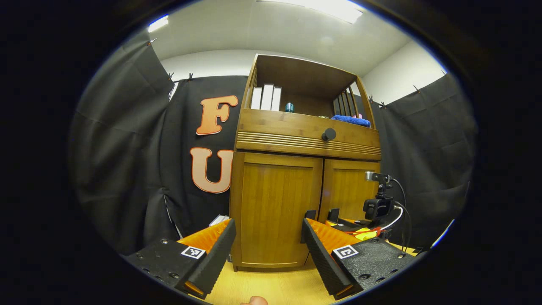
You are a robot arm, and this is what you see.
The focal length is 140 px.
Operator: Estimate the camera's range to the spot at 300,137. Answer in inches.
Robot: 16.4 inches.
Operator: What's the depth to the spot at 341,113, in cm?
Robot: Its depth is about 75.7 centimeters.
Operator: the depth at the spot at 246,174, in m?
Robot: About 0.385 meters from the camera.
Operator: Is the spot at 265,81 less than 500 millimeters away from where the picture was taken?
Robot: no
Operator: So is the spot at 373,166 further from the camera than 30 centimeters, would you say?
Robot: yes
